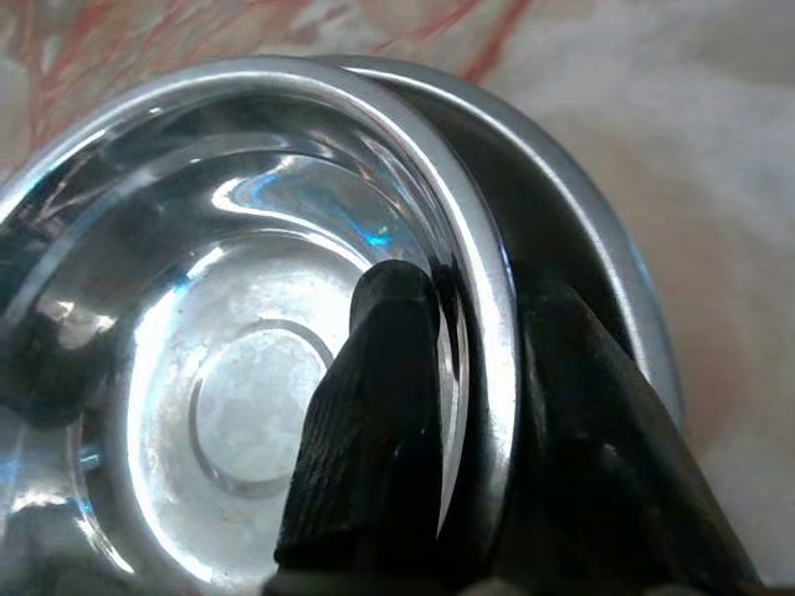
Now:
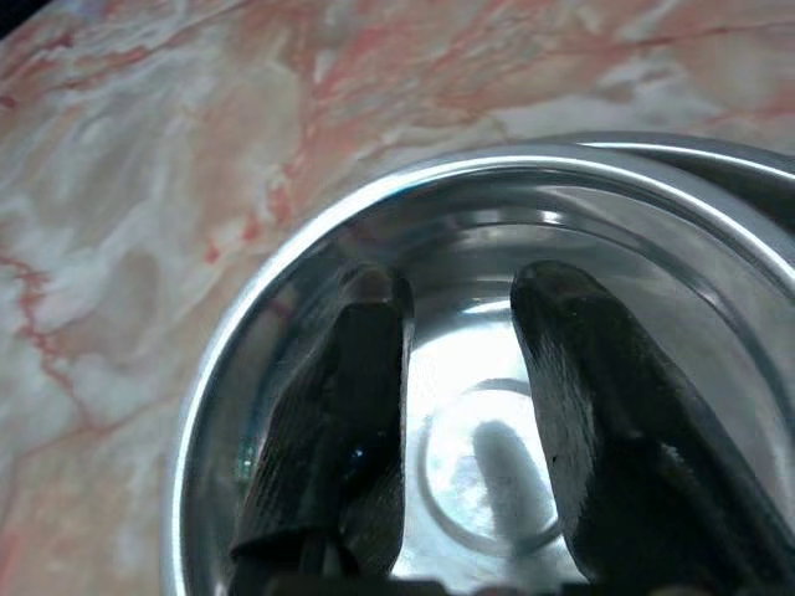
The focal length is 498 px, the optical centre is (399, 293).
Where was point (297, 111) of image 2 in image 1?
[27, 108]
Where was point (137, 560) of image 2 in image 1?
out of view
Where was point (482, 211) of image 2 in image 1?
[120, 184]
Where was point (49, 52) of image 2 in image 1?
out of view
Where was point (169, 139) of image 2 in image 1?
out of view
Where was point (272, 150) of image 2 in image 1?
[4, 156]
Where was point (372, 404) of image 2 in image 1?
on the gripper
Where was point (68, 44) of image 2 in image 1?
out of view
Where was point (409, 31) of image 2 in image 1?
[129, 2]
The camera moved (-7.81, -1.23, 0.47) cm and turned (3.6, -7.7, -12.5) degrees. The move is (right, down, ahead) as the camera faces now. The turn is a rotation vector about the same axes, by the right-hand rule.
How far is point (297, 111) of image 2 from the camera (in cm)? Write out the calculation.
In image 1: (27, 108)
Lens distortion: small
With the camera's turn undone = (27, 108) rotated by (-3.6, 7.7, 12.5) degrees = (168, 94)
Parallax in x = 168 − 297 = -129 px
Pixels from centre = 168 − 399 = -231 px
Depth = (focal length × move right − pixels from centre × move ahead) ÷ parallax = (498 × (-7.81) − (-231) × 0.47) ÷ (-129) = (-3889.38 − (-108.57)) ÷ (-129) = -3780.81 ÷ (-129) = 29.3 cm
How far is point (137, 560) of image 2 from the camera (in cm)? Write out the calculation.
In image 1: out of view, so can't triangulate
Estimated depth ≈ 18.5 cm
